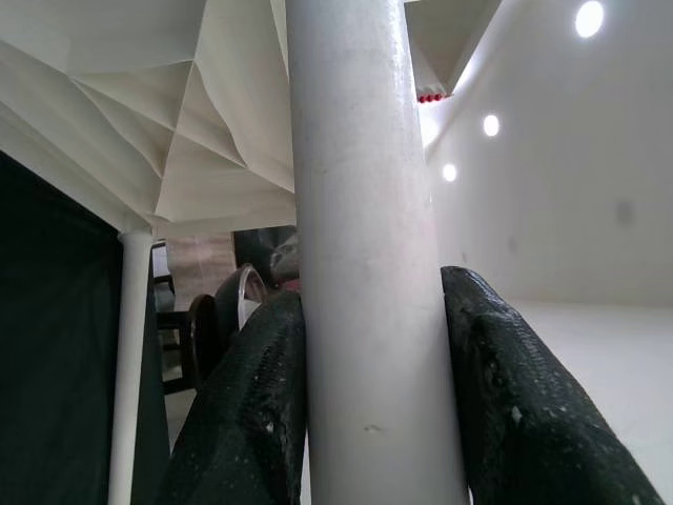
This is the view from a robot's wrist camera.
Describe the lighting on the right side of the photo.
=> Bright, with several glowing round lights.
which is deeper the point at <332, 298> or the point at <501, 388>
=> point at <332, 298>
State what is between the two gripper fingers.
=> A thick white cylindrical post is between the two gripper fingers.
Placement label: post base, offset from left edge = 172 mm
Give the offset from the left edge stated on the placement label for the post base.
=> The label gives an offset of 172 mm from the left edge.
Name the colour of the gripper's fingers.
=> The gripper's fingers are black.
